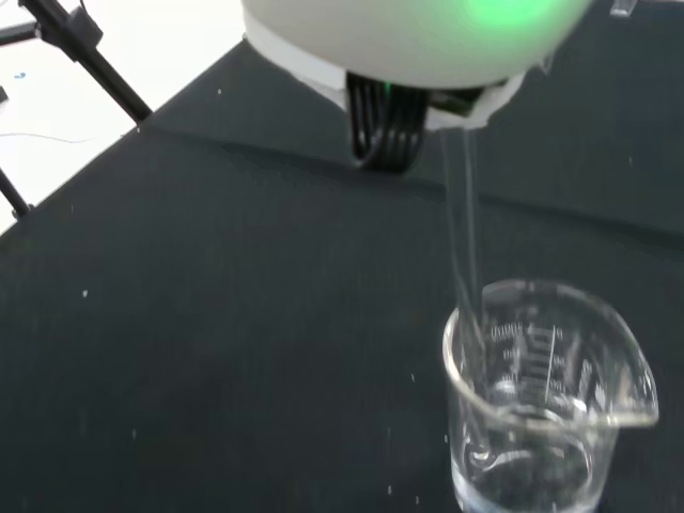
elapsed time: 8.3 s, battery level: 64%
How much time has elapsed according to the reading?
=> The elapsed time is 8.3 seconds.
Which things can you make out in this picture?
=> A clear glass beaker, a thin transparent rod or tube, a dark tabletop, part of a white device with a green glow and black ribbed piece, and some black poles in the corner.
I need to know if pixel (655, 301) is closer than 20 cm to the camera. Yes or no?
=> No
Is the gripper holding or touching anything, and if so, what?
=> A thin, clear rod or tube
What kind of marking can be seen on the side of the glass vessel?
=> White graduation lines and numbers
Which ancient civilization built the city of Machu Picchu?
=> The Inca
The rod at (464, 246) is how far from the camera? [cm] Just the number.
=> 41.6
